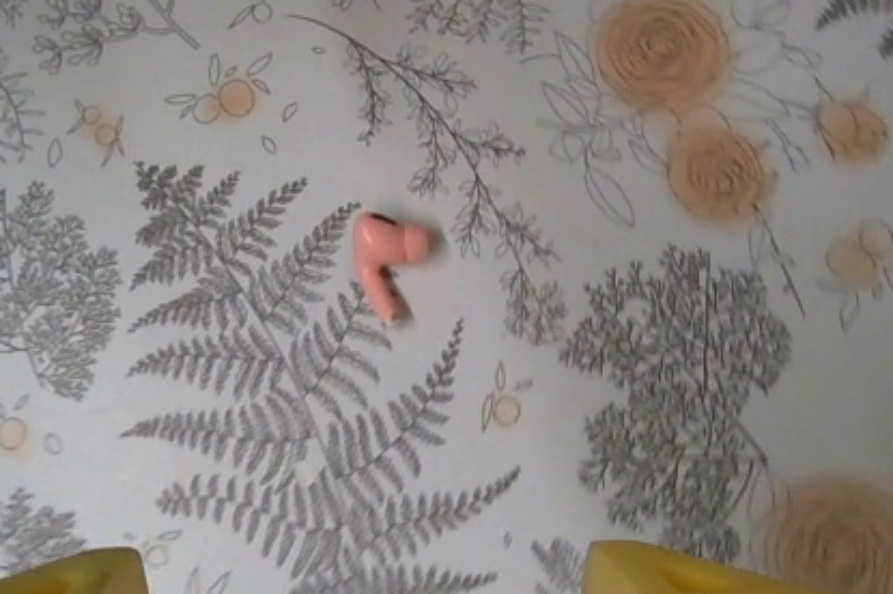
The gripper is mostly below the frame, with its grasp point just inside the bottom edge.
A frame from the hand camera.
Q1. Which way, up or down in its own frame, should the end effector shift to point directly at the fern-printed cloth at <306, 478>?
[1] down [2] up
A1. 1

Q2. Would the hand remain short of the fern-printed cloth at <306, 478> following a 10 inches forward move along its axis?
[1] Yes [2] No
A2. 2

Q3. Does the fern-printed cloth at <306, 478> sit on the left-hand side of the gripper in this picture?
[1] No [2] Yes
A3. 2

